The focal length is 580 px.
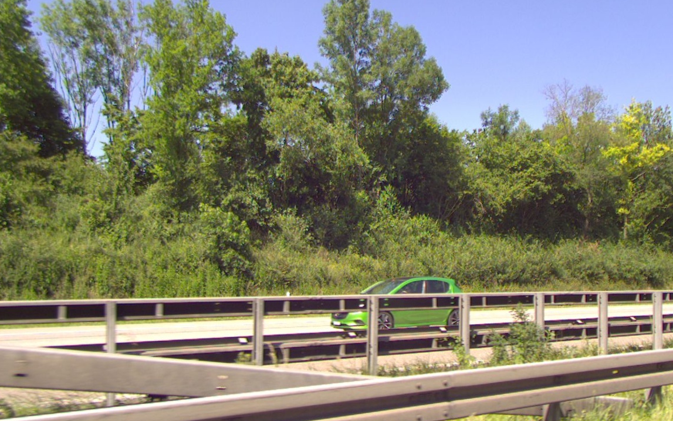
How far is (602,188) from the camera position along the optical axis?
151ft

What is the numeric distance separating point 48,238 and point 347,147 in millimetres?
15078

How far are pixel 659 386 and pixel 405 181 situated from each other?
38491 mm

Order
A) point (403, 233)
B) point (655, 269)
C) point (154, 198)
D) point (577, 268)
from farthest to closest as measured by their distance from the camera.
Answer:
point (655, 269) > point (577, 268) > point (403, 233) > point (154, 198)

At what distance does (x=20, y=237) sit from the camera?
24841mm

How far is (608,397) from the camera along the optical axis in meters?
4.86

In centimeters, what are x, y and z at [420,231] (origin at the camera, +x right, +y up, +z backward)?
(524, -124, -3611)

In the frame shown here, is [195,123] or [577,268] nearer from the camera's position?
[195,123]

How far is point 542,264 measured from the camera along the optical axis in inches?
1466

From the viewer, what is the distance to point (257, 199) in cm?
3248

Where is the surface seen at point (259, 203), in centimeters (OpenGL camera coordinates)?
(-417, 34, -3164)

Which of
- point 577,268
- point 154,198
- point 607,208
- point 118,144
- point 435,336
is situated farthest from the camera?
point 607,208

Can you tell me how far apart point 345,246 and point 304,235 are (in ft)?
7.98

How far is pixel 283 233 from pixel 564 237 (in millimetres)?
21252

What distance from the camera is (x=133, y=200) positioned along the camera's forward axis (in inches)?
1157

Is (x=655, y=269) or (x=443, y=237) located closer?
(x=443, y=237)

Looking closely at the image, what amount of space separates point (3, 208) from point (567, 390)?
26697 mm

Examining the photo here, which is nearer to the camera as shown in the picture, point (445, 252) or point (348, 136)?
point (348, 136)

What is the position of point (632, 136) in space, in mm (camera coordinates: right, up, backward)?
(24690, 5876, -48515)

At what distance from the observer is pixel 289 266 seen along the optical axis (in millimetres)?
29038

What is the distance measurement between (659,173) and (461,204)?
2196 centimetres

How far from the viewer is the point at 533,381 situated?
4.14 meters

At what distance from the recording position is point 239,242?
27.8 m
